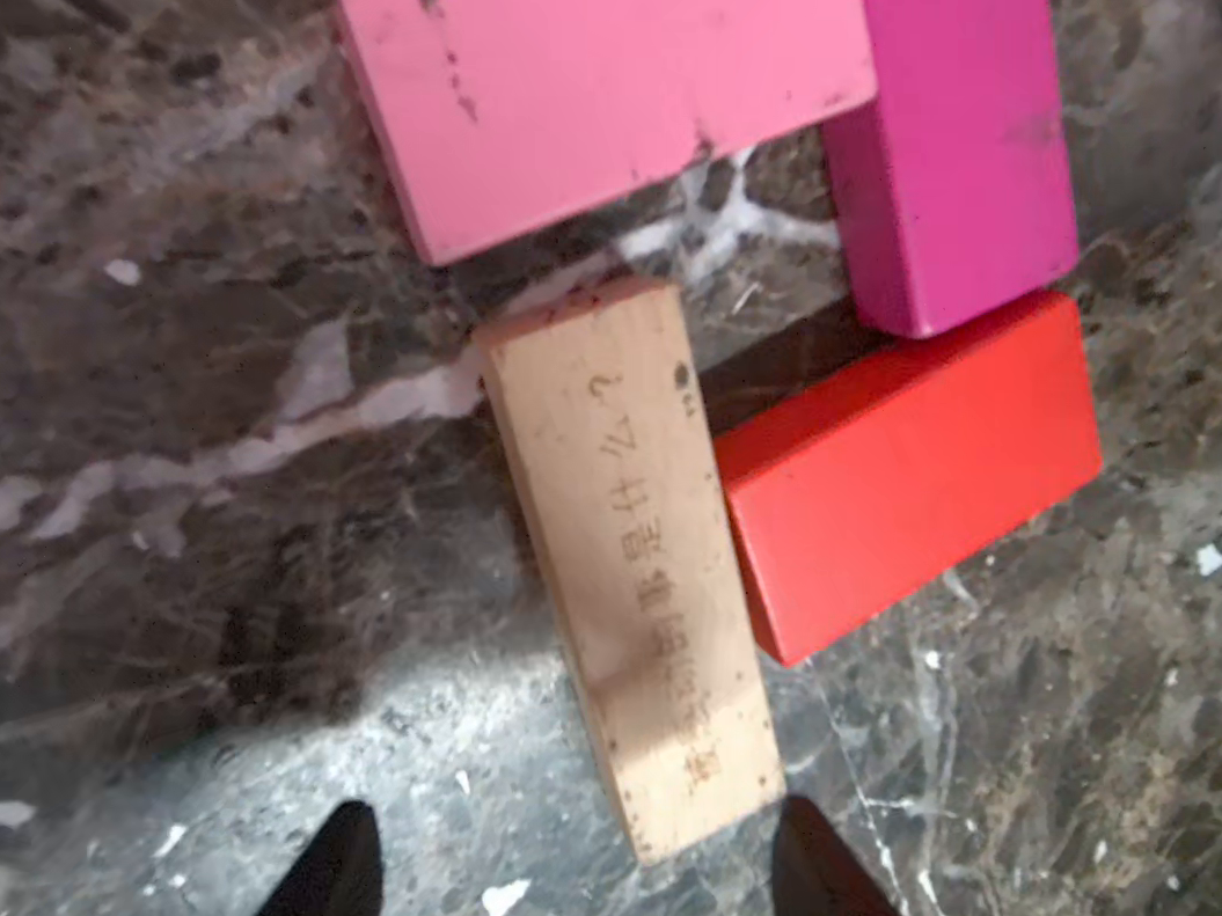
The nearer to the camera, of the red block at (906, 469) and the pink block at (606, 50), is the pink block.
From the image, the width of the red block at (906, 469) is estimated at 3.2 centimeters.
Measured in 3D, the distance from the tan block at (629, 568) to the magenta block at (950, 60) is 7.5 centimeters.
